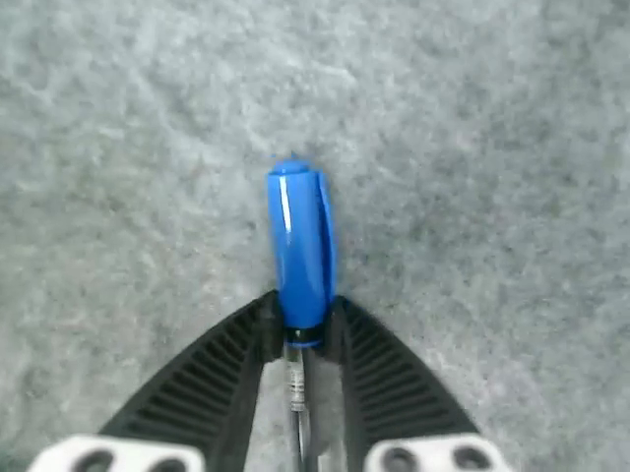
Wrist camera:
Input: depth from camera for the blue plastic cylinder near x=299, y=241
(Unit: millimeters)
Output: Depth: 111 mm.
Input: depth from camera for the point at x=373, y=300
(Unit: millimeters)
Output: Depth: 127 mm.
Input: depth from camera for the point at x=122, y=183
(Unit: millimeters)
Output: Depth: 119 mm.
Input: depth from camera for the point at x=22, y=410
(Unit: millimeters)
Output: Depth: 136 mm.
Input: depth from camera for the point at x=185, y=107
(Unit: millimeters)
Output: Depth: 114 mm.
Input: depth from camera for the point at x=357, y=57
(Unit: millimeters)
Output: Depth: 111 mm.
